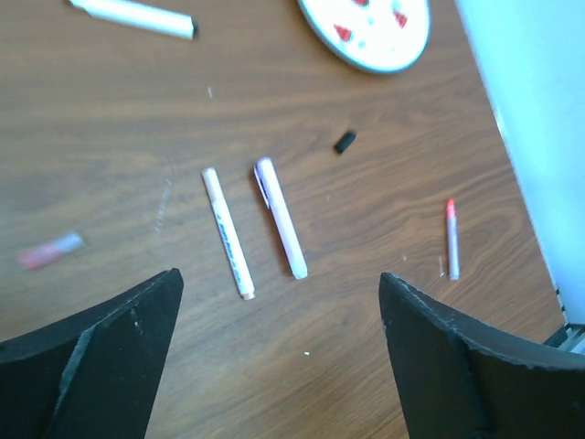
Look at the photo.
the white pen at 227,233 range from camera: 12.6 inches
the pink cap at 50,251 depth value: 10.2 inches
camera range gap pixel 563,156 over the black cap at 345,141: 6.0 inches
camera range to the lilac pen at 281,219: 13.3 inches
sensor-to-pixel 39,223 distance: 10.4 inches
